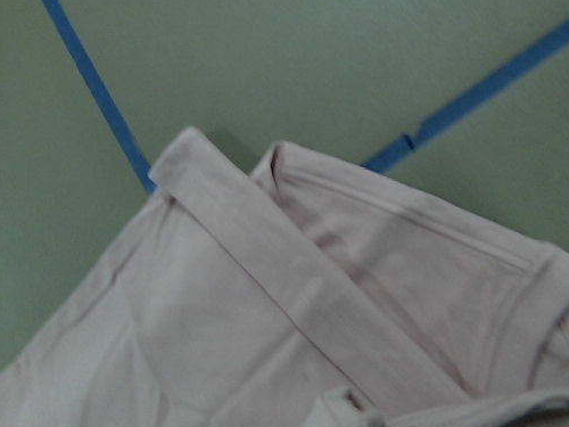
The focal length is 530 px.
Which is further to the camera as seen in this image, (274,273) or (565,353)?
(274,273)

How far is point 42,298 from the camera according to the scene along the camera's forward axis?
1.023 ft

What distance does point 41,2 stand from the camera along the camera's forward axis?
0.333 m

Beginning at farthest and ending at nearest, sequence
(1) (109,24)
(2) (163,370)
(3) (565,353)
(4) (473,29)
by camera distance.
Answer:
(1) (109,24)
(2) (163,370)
(4) (473,29)
(3) (565,353)

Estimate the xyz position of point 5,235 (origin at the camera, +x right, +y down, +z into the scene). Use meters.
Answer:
(-0.173, 0.013, 0.325)

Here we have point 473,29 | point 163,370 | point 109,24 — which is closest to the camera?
point 473,29

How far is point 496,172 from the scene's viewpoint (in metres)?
0.240

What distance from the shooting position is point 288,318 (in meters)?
0.259

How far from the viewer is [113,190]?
0.304 meters

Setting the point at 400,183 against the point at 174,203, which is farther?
the point at 174,203

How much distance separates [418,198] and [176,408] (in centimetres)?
16.0

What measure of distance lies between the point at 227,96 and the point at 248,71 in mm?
18

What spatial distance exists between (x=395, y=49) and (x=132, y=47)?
15.4 centimetres

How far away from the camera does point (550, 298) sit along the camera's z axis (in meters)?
0.227

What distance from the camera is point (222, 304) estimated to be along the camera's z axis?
0.891 ft

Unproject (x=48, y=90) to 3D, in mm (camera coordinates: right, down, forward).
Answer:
(-148, -77, 326)

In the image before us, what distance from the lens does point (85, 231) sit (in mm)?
307

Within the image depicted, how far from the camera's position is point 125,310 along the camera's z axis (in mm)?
290

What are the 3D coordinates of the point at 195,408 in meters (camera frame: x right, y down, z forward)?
(-0.045, 0.098, 0.268)

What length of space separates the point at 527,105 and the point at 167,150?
185mm

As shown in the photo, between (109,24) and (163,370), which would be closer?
(163,370)

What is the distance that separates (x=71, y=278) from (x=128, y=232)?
0.150 ft

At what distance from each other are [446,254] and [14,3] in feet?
1.027
